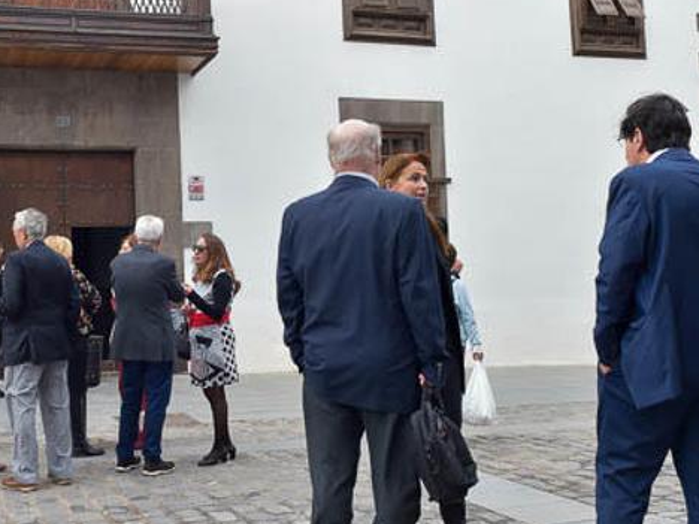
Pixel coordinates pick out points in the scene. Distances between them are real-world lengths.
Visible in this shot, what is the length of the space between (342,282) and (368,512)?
229 cm

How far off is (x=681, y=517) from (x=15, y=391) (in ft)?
13.1

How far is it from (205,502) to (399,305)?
8.89 feet

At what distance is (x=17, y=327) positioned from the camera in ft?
21.3

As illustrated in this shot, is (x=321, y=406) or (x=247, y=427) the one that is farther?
(x=247, y=427)

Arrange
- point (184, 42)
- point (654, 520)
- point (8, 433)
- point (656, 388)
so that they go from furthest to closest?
point (184, 42) > point (8, 433) > point (654, 520) > point (656, 388)

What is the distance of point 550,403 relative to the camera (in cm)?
1124

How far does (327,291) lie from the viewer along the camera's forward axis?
155 inches

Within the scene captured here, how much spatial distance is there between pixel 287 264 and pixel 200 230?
10.4 meters

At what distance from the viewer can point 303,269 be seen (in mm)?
4038

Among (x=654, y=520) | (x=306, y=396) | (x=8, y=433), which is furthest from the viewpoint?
(x=8, y=433)

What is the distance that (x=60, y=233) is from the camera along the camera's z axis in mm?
13651

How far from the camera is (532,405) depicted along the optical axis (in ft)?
36.4

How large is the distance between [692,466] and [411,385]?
0.98 m

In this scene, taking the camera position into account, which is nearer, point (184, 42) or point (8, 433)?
point (8, 433)

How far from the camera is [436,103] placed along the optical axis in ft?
51.9

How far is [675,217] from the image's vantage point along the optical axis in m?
3.53

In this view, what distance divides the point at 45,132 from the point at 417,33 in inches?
229

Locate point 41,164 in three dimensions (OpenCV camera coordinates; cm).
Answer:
(-418, -132, 1363)

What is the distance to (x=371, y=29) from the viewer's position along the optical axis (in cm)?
1541

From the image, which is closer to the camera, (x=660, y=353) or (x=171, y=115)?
(x=660, y=353)

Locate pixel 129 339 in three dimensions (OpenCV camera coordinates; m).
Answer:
(-1.53, 0.54, 7.03)

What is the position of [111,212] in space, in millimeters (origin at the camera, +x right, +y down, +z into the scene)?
(-3281, -680, 13957)
